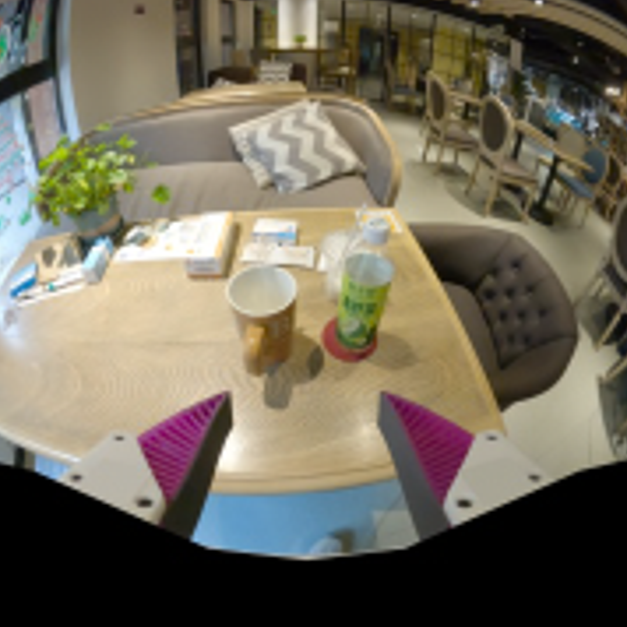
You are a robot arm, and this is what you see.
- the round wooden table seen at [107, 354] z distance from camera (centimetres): 44.3
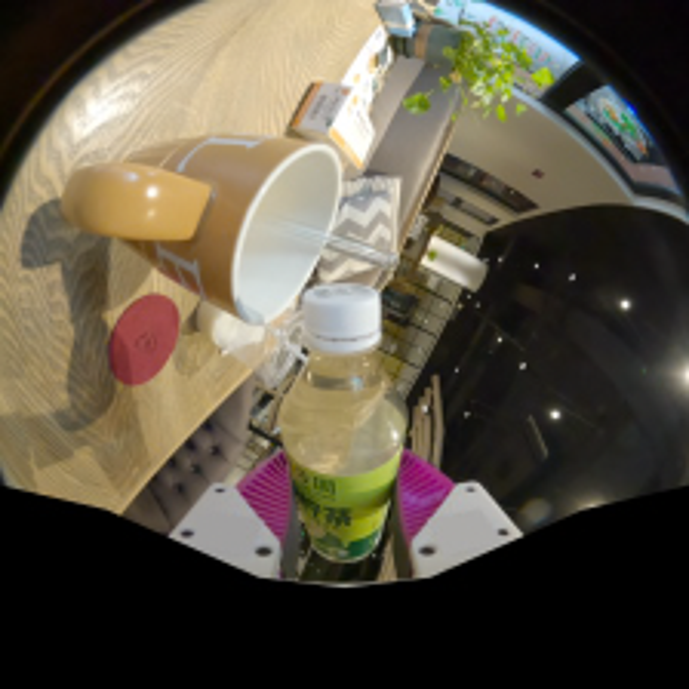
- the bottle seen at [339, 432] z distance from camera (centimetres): 9.0
